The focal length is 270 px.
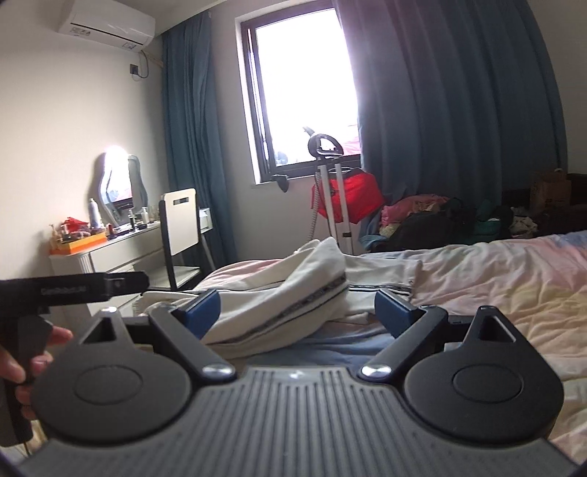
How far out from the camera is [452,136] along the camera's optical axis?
1478 millimetres

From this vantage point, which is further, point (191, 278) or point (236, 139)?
point (236, 139)

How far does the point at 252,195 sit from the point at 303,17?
152.7cm

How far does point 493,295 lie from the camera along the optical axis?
1.554ft

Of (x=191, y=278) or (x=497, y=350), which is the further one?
(x=191, y=278)

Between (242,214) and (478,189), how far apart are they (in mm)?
1734

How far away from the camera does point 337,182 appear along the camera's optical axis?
1481 millimetres

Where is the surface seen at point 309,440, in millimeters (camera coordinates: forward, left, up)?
(37, -2, -37)

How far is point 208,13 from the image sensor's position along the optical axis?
1.73 meters

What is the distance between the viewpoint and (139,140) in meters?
1.79

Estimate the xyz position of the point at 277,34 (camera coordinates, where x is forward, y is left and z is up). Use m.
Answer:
(1.810, 0.174, 1.574)

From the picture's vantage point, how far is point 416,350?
0.07 metres

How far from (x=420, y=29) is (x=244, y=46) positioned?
1388 mm

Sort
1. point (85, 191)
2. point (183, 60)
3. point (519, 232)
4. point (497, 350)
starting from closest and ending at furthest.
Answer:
point (497, 350) < point (519, 232) < point (85, 191) < point (183, 60)

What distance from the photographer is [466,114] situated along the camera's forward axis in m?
1.41

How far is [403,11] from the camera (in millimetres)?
1324

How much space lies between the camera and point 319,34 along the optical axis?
1.70 m

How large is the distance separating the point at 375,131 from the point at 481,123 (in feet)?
2.41

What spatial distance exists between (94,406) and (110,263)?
4.679 ft

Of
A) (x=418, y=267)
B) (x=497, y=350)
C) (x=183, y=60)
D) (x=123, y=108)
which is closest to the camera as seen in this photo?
(x=497, y=350)

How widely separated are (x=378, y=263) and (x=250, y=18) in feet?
7.38

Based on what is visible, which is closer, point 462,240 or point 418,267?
point 418,267

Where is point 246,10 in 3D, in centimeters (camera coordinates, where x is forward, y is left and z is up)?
(170.7, 43.4, 181.4)
